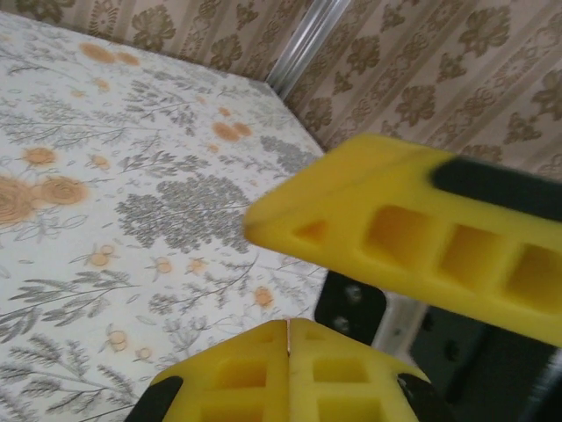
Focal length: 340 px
Is pixel (471, 69) less than 240mm out from the lens?
no
Pixel (211, 185) and pixel (538, 86): distance in millimetres?
457
How far away from the viewer does pixel (538, 86) sit in millimetres?
460
